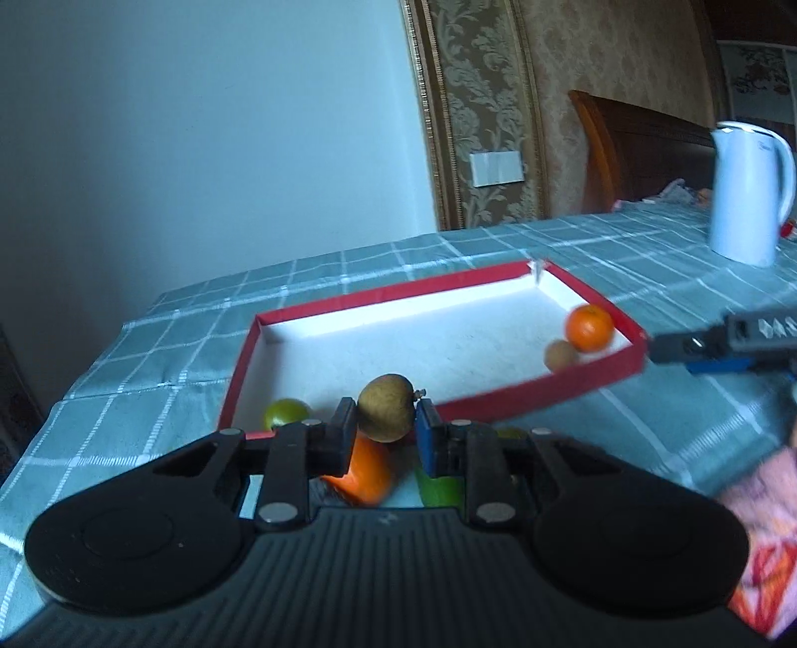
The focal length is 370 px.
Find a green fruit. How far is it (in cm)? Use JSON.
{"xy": [286, 410], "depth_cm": 22.8}
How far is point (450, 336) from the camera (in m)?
0.340
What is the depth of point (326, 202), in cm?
86.6
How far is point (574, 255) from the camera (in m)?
0.499
